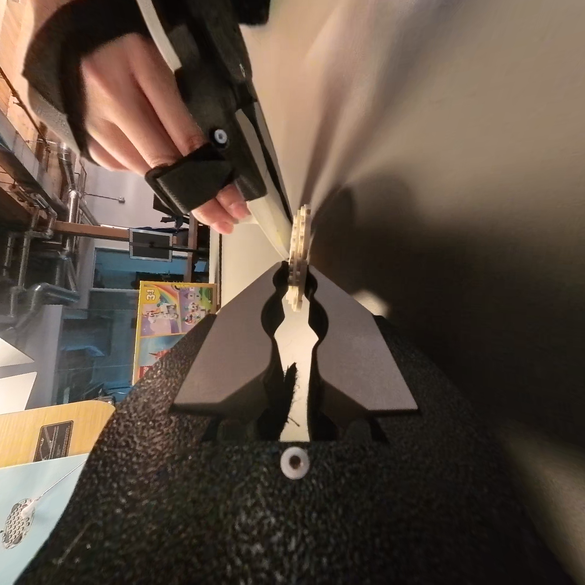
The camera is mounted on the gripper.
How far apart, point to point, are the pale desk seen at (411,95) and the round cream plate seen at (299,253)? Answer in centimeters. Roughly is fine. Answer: Best guess: 8 centimeters.
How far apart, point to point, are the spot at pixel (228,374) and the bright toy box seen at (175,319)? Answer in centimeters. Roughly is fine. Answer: Best guess: 46 centimeters.
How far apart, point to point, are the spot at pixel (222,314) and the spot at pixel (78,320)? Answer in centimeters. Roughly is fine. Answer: Best guess: 616 centimeters.
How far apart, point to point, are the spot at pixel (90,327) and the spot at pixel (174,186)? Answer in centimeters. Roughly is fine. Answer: Best guess: 618 centimeters.
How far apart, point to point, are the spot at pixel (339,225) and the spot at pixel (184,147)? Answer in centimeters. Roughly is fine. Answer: Best guess: 9 centimeters.
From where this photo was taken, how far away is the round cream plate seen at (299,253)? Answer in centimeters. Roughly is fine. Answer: Depth: 12 centimeters.
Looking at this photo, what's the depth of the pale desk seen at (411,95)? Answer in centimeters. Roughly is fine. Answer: That's 11 centimeters.
